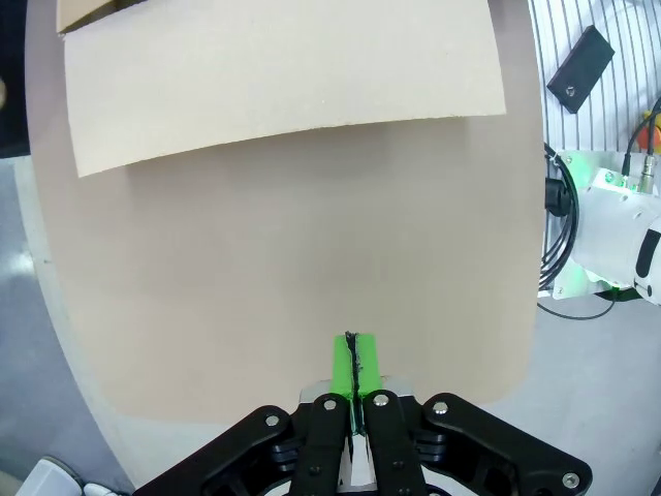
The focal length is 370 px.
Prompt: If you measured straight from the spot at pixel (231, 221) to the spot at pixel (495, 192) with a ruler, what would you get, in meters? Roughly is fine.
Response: 0.27 m

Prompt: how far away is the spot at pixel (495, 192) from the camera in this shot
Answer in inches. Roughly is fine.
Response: Maybe 14 in.

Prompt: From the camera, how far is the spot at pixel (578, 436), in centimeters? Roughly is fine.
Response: It's about 117 cm away.

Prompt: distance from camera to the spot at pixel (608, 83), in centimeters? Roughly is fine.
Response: Its depth is about 43 cm.

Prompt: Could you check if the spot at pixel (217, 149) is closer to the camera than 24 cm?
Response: No

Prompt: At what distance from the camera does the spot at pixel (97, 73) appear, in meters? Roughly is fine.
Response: Somewhere near 0.23 m.

